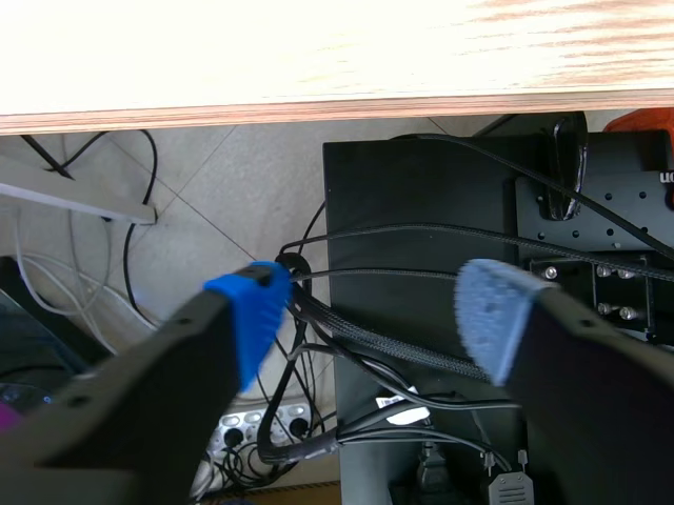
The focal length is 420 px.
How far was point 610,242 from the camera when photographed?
0.350 metres

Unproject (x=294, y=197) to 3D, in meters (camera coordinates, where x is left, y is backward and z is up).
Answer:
(0.094, -0.867, 0.134)

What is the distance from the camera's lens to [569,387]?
0.294ft

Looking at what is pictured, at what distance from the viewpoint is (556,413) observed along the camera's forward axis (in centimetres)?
9.4

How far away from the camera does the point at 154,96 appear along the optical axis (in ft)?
0.367

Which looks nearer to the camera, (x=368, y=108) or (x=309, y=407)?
(x=368, y=108)

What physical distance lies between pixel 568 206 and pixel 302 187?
0.606 m

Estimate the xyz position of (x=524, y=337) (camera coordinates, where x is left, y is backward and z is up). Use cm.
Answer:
(-4.7, -10.4, -1.9)

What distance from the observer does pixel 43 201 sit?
546 millimetres

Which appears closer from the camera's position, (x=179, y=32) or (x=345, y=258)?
(x=179, y=32)

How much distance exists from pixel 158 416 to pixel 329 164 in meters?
0.292

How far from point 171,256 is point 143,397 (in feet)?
2.787

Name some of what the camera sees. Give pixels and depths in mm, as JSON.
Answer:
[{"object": "worktop", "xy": [315, 54], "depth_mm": 115}]

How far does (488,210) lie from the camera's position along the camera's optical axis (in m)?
0.352

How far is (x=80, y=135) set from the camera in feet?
2.790

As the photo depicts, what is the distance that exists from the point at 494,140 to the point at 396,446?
274mm

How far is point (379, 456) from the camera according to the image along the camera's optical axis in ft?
1.167

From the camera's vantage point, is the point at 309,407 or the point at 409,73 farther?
the point at 309,407
